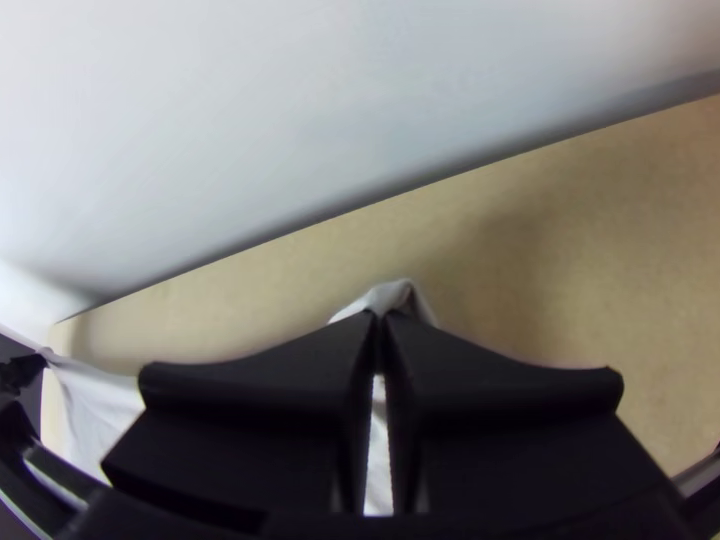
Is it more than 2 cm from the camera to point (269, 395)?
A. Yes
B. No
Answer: A
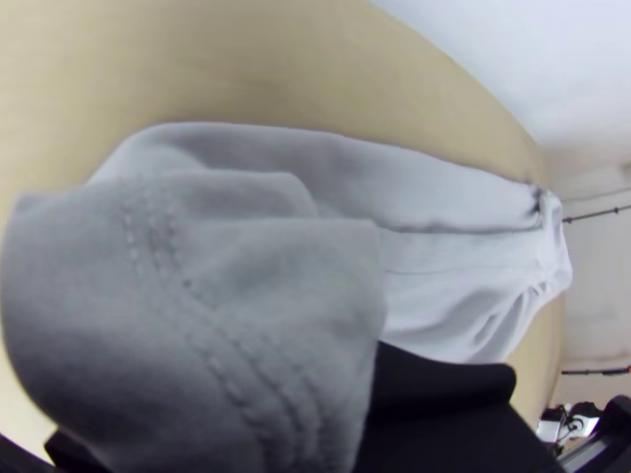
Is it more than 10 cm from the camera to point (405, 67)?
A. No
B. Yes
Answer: B
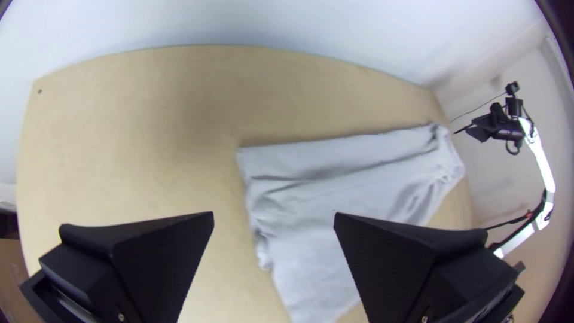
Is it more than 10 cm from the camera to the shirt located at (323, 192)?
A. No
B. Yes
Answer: B
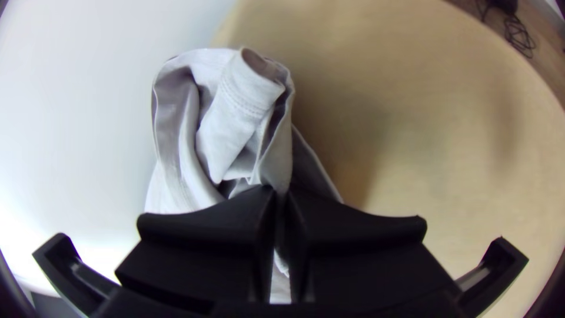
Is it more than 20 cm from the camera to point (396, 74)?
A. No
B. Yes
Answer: A
